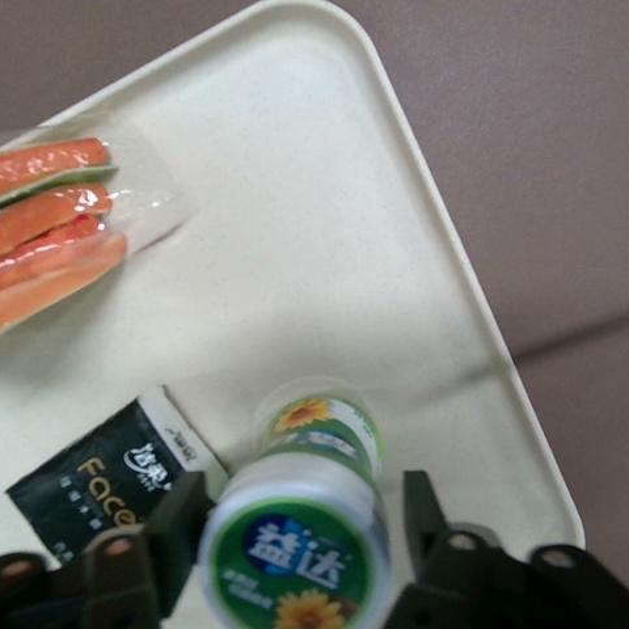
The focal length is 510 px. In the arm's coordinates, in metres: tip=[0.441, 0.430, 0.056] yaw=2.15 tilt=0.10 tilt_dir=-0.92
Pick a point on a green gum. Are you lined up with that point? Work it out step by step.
Green gum: at (298, 552)
Where the gripper would land: (308, 488)
Offset right in the image: about 0.000 m
Offset up in the image: about -0.009 m
Image right, in the arm's axes = (cos(yaw), sin(yaw)) = (cos(2.15), sin(2.15)) = (-0.547, 0.837)
Image up, in the arm's axes = (-sin(yaw), cos(yaw)) = (-0.837, -0.547)
Move = offset right * image right + offset up * image up = 0.000 * (-0.547, 0.837) + (-0.009) * (-0.837, -0.547) = (0.008, 0.005) m
Goal = tip + move = (0.441, 0.430) + (0.008, 0.005) = (0.449, 0.435) m
Distance to move = sqrt(0.008^2 + 0.005^2) = 0.009 m
Lined up (within 0.02 m)? 0.009 < 0.02, so yes
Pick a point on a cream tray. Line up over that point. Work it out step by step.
Cream tray: at (347, 236)
Where the gripper would land: (308, 488)
Offset right in the image: about 0.008 m
Offset up in the image: about 0.077 m
Image right, in the arm's axes = (cos(yaw), sin(yaw)) = (cos(2.15), sin(2.15)) = (-0.547, 0.837)
Image up, in the arm's axes = (-sin(yaw), cos(yaw)) = (-0.837, -0.547)
Move = offset right * image right + offset up * image up = 0.008 * (-0.547, 0.837) + 0.077 * (-0.837, -0.547) = (-0.069, -0.035) m
Goal = tip + move = (0.441, 0.430) + (-0.069, -0.035) = (0.372, 0.395) m
Distance to move = sqrt((-0.069)^2 + (-0.035)^2) = 0.077 m
Already lined up (within 0.02 m)? 0.077 >= 0.02, so no
